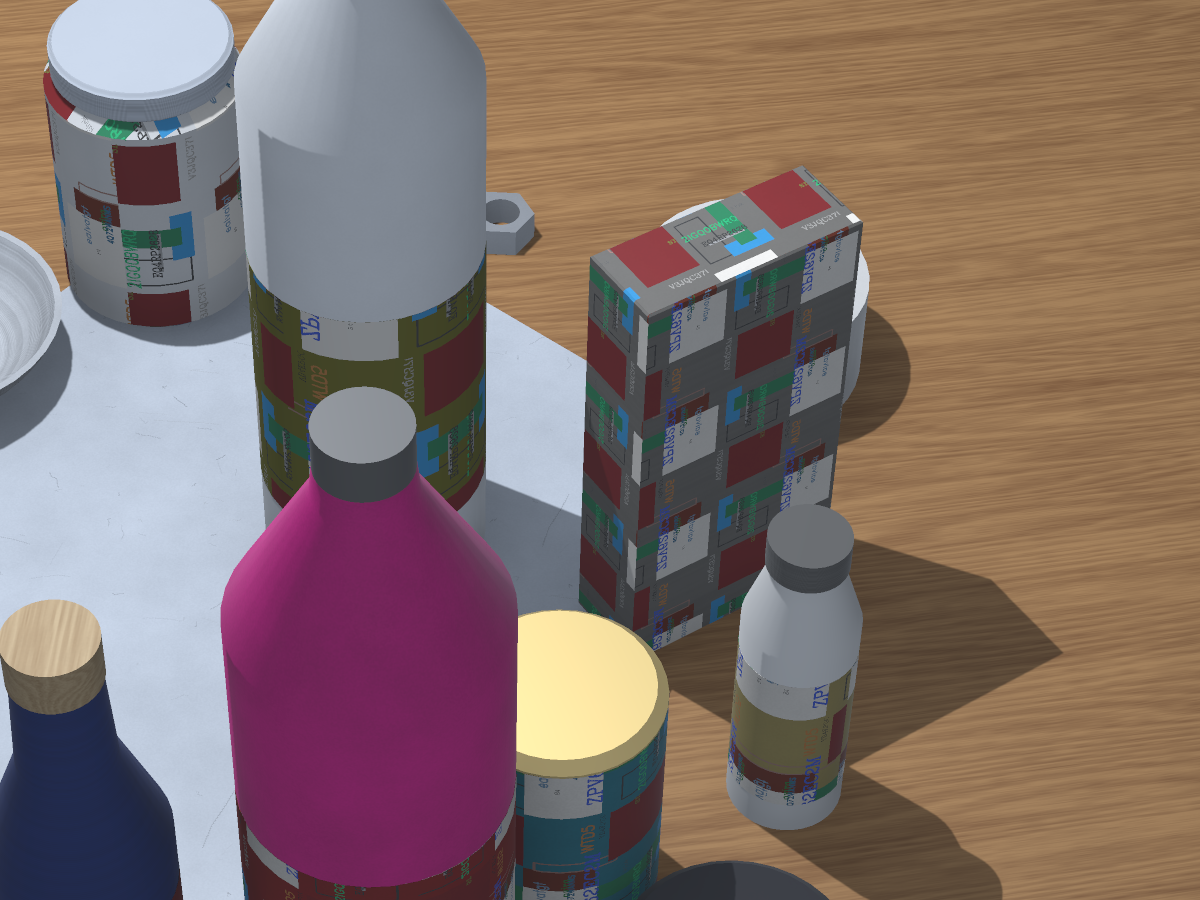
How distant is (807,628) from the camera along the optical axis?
3.664 feet

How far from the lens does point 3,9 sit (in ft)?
4.972

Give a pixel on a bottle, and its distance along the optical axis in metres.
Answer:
(795, 673), 1.128 metres

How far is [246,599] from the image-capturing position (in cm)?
93.6

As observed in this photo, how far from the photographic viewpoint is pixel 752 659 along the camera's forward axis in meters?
1.136

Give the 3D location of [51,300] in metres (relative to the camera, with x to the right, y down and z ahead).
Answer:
(-0.228, -0.062, 1.339)

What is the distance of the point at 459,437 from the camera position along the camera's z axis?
1216mm

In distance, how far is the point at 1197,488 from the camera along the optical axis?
1319mm

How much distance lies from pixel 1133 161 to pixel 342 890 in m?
0.635

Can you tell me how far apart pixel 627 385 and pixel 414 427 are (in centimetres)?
25.9

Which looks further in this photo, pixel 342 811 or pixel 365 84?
pixel 365 84

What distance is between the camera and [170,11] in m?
1.311

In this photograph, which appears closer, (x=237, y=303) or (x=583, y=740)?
(x=583, y=740)

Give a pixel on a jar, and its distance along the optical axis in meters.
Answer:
(147,157), 1.292 meters

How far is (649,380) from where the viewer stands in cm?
113.5

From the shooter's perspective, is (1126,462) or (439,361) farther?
(1126,462)

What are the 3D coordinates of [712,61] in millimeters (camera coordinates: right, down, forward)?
(52, -181, 1503)

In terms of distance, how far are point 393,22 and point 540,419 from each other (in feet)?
0.944

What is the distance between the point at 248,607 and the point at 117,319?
450mm
